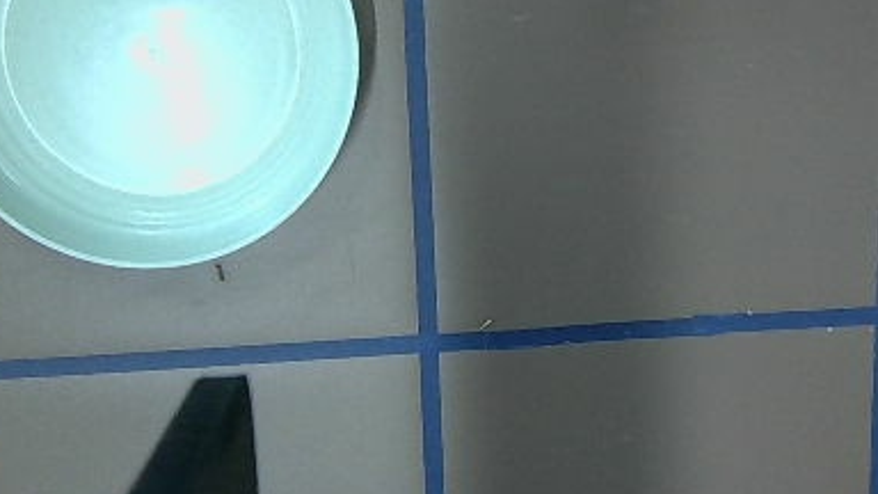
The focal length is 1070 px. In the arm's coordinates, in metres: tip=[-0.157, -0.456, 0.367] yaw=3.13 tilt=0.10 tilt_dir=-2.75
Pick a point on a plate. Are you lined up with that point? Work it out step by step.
Plate: at (136, 24)
Going straight down, the gripper lands at: (468, 87)
Offset right in the picture ≈ -0.154 m
Offset up in the picture ≈ 0.034 m
Picture right, in the arm's axes = (cos(yaw), sin(yaw)) = (cos(3.13), sin(3.13)) = (-1.000, 0.012)
Picture up, in the arm's axes = (-sin(yaw), cos(yaw)) = (-0.012, -1.000)
Move = offset right · picture right + offset up · picture up = -0.154 · (-1.000, 0.012) + 0.034 · (-0.012, -1.000) = (0.154, -0.036) m
Goal = tip + move = (-0.157, -0.456) + (0.154, -0.036) = (-0.003, -0.492) m
Length of the move = √(0.154² + (-0.036)²) = 0.158 m
Lined up (within 0.02 m)? 0.158 ≥ 0.02, so no
